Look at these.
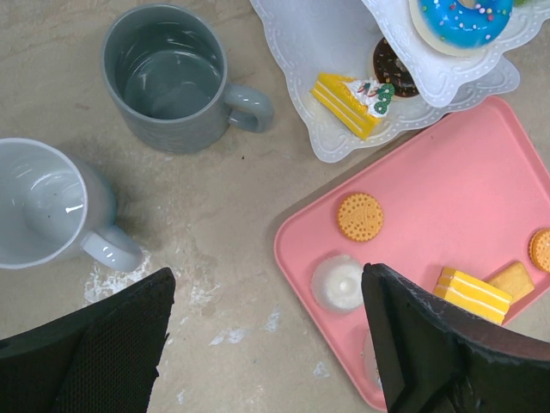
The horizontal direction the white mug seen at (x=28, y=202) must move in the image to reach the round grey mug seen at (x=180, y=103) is right.
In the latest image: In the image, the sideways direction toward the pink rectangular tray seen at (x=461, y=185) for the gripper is right.
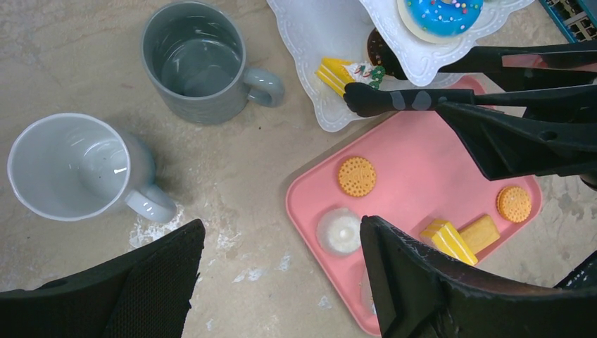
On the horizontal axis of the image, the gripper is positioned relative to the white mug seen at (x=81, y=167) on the right.
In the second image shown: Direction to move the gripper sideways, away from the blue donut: left.
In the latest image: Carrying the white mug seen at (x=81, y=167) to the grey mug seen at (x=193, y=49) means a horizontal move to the right in the frame.
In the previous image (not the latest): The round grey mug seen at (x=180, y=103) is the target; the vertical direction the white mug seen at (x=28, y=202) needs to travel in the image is up.
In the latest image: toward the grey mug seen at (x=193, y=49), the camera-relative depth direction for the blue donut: farther
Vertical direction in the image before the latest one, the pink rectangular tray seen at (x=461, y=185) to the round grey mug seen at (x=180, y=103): up.
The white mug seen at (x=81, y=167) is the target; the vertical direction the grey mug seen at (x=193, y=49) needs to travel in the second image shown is down.
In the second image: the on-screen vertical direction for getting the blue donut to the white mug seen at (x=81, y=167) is down
